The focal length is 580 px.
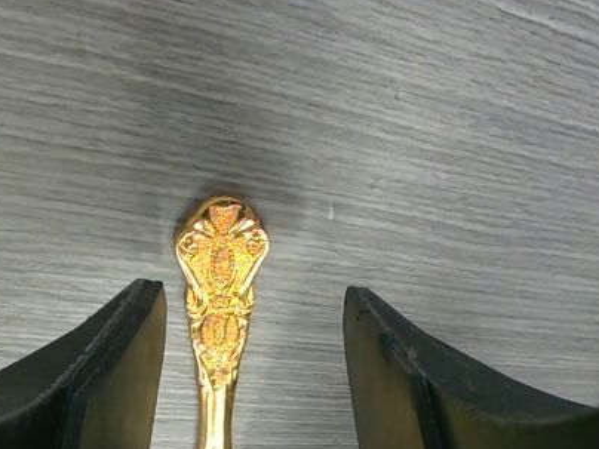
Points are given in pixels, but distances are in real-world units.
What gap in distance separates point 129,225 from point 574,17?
132mm

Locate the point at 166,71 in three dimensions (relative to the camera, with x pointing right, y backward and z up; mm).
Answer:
(-32, -138, 37)

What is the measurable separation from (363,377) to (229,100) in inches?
2.91

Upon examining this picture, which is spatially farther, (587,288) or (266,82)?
(587,288)

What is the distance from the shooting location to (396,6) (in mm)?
145

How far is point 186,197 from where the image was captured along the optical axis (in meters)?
0.155

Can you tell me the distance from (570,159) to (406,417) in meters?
0.124

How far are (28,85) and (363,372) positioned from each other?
3.91 inches

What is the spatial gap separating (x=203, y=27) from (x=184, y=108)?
0.020m

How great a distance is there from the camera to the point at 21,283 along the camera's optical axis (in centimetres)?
15.5

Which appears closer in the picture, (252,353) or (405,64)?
(405,64)

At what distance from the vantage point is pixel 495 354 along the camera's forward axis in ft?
0.712

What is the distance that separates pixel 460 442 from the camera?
0.066 meters

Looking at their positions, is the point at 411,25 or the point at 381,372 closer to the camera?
the point at 381,372

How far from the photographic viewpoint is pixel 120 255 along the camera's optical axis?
159mm

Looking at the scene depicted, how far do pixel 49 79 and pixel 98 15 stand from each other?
0.062 ft

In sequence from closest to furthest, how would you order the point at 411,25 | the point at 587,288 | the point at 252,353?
the point at 411,25 → the point at 252,353 → the point at 587,288

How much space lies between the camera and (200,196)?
156mm

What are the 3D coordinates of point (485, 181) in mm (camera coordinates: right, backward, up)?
(55, -177, 13)

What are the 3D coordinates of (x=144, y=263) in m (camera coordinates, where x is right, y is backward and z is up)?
(-0.044, -0.162, -0.011)

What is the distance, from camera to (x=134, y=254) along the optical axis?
0.160 meters

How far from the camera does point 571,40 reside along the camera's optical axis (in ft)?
0.530

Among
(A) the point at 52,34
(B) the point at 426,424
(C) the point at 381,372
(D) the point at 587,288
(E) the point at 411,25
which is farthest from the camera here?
(D) the point at 587,288
